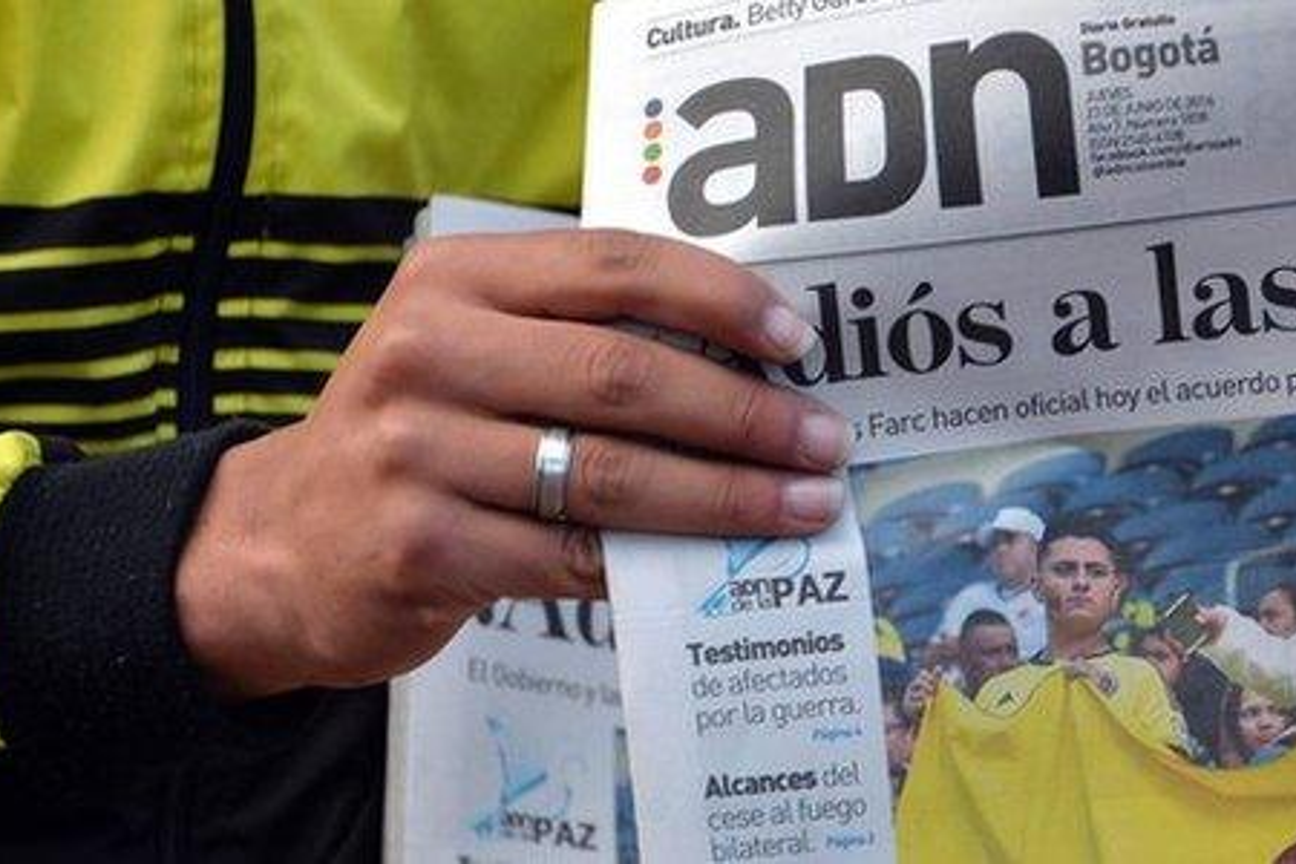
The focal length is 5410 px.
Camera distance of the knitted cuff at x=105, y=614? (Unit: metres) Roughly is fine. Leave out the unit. 1.2
